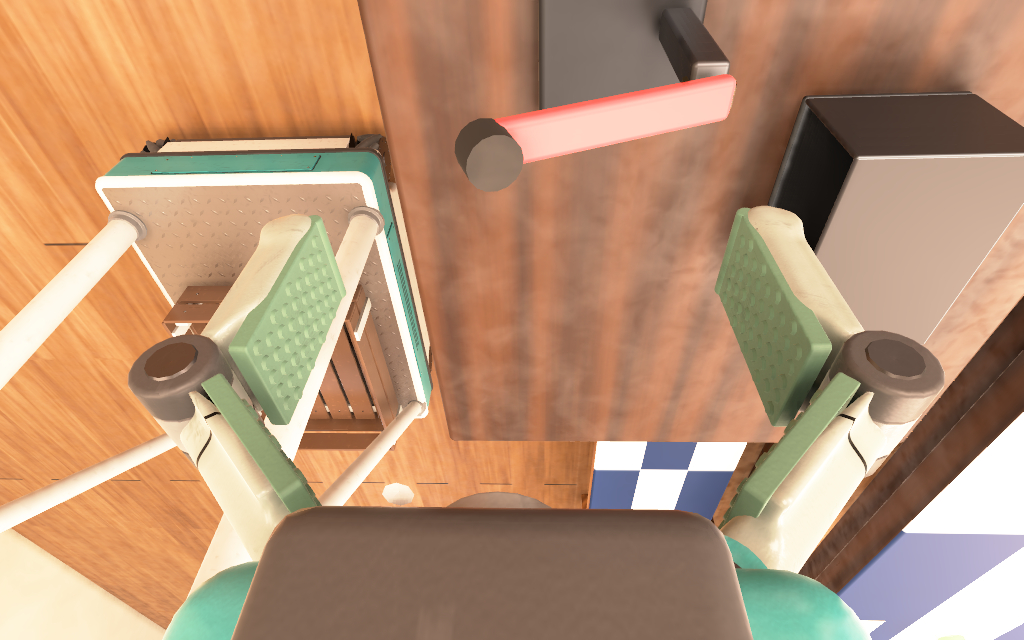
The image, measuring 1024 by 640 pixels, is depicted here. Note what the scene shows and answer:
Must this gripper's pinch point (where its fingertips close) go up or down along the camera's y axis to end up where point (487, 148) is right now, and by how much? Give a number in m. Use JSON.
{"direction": "up", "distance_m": 0.054}

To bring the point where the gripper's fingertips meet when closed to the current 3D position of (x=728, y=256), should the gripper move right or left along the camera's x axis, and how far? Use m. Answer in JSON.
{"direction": "right", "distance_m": 0.048}

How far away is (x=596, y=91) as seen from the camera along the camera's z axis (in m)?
0.39

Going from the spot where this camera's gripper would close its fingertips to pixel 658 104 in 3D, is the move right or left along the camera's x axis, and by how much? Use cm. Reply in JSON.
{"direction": "right", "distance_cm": 6.5}

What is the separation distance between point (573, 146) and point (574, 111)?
0.02 m

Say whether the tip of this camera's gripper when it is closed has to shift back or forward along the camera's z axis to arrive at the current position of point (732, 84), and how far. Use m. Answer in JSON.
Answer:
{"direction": "forward", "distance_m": 0.127}

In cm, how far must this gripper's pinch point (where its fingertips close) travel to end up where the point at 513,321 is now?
44.1

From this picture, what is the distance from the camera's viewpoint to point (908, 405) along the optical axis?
8.5 cm

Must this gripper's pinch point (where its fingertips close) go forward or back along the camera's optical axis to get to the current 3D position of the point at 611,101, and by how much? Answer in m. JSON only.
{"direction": "forward", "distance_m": 0.112}

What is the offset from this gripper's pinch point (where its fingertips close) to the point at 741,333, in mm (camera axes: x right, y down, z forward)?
(48, 20, -13)

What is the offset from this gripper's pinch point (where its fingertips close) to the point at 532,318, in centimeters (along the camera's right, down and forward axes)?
(1.8, 1.6, 43.6)

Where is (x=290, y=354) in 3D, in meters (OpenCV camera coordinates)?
(-0.047, 0.007, 0.115)

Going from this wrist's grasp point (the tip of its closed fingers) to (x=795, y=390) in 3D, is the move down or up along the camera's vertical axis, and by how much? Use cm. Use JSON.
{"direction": "down", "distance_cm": 3.0}

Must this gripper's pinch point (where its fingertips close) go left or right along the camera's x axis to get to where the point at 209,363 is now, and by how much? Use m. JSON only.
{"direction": "left", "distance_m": 0.056}

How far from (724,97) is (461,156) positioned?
5.32 inches

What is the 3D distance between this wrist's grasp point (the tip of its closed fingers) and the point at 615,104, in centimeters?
14.5

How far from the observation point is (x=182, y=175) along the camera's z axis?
1.09m

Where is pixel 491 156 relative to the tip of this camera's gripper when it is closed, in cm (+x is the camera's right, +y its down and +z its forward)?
(-1.2, -5.2, 9.3)

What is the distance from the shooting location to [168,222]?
1160mm
